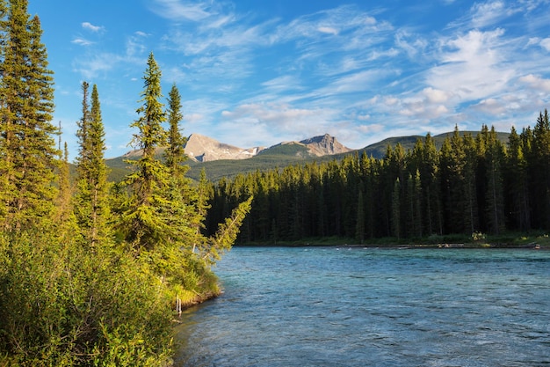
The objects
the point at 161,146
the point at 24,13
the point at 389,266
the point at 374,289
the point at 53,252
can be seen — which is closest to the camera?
the point at 53,252

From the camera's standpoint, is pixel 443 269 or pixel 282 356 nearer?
pixel 282 356

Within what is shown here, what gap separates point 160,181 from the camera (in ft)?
74.5

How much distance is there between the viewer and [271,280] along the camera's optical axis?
3684cm

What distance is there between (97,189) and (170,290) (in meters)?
17.2

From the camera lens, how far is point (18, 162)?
1378 inches

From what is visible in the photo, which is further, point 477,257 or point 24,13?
point 477,257

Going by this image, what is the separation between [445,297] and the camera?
83.0 feet

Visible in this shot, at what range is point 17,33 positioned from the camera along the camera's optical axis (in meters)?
35.6

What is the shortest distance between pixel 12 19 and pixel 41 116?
8.35m

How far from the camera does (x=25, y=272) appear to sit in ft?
30.1

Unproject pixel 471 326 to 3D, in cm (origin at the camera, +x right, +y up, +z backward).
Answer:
(852, -621, -1789)

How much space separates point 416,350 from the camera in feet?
48.7

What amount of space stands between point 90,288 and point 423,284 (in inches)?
1051

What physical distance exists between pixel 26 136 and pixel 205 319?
26037mm

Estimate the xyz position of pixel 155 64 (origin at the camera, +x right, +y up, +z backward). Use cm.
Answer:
(-646, 639, -2220)

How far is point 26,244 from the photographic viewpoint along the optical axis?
11070mm

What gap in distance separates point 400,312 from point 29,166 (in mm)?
32972

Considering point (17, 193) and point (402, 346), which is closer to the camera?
point (402, 346)

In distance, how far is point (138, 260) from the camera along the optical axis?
18484mm

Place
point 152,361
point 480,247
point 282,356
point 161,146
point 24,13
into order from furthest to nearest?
point 480,247 → point 24,13 → point 161,146 → point 282,356 → point 152,361

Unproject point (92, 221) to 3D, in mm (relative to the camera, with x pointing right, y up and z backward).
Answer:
(-13034, -2701, -29484)

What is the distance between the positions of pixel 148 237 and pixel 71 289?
43.4ft
